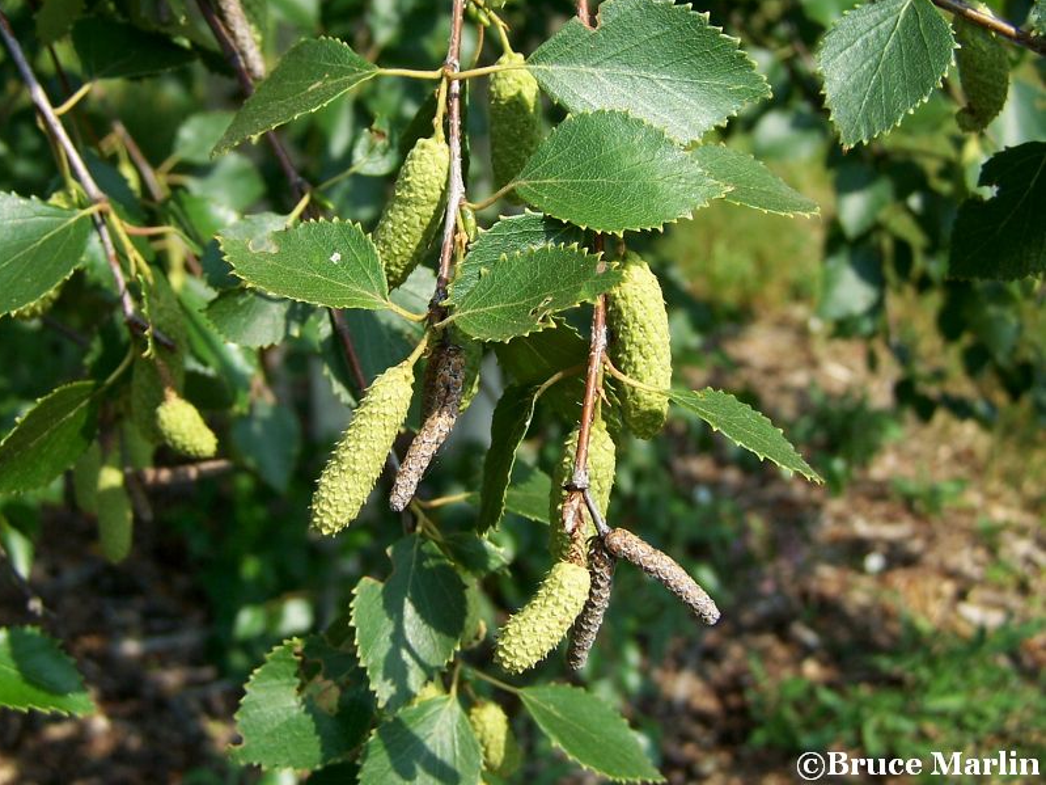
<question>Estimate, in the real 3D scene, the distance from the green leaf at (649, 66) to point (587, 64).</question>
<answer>0.010 meters</answer>
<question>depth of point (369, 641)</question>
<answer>0.304 meters</answer>
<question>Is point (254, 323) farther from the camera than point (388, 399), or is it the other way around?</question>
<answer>Point (254, 323)</answer>
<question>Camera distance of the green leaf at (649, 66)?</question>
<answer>0.290 meters</answer>
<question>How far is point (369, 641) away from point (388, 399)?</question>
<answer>0.053 meters</answer>
